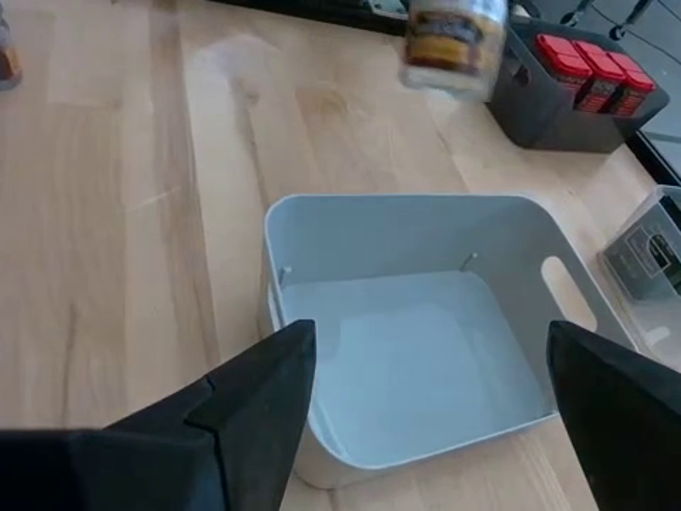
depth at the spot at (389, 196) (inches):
10.6
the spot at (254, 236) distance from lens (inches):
12.7
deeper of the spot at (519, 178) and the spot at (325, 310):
spot at (519, 178)
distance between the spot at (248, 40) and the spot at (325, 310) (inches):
12.1
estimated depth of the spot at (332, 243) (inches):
11.2
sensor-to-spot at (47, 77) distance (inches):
14.1
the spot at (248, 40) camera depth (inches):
18.2
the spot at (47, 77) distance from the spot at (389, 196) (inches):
10.9
